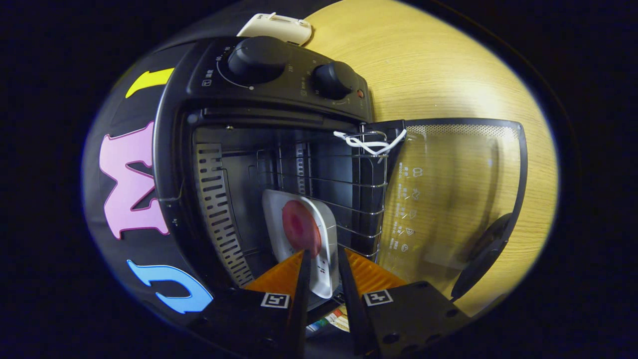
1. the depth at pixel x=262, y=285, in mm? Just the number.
72
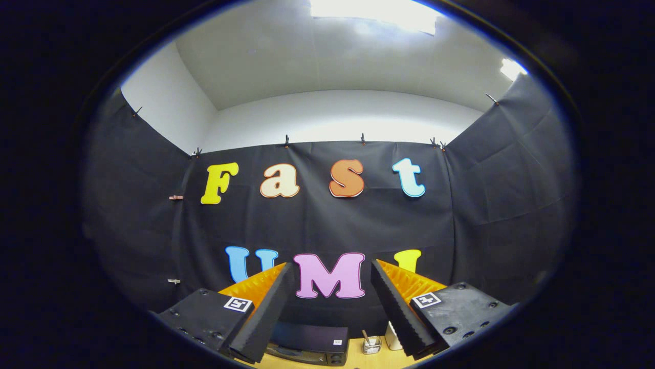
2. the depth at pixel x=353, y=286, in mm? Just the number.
683
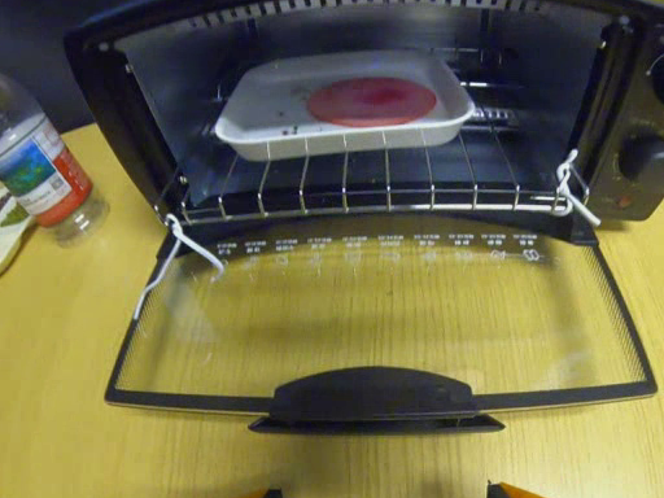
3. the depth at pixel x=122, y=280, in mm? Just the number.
254
